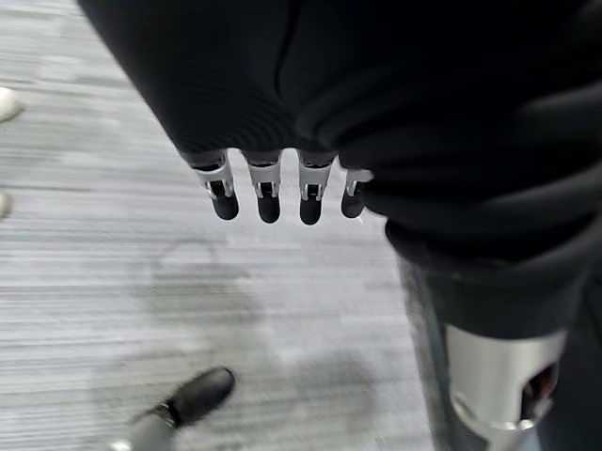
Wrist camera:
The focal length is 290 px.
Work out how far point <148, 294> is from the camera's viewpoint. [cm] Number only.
56.2

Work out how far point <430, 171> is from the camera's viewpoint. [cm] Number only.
6.0

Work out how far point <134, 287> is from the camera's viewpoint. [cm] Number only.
56.1

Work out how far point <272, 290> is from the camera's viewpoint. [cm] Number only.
61.8

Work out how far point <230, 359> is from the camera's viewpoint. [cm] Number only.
56.0

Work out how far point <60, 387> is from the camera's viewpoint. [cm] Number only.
48.6

